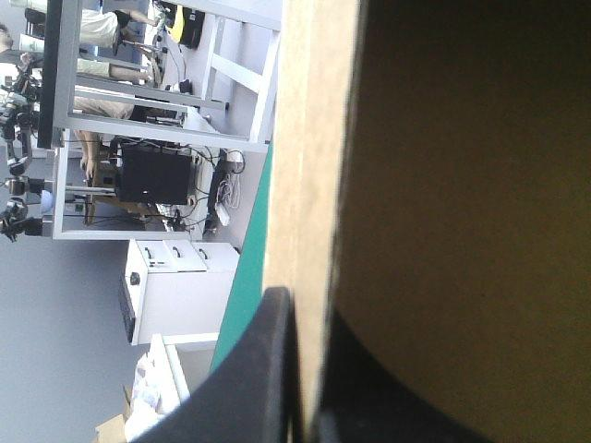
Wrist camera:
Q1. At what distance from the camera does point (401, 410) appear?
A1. 6.5 centimetres.

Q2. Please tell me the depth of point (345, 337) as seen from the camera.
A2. 8.9 centimetres.

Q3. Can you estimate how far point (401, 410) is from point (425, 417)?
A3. 0.3 centimetres.

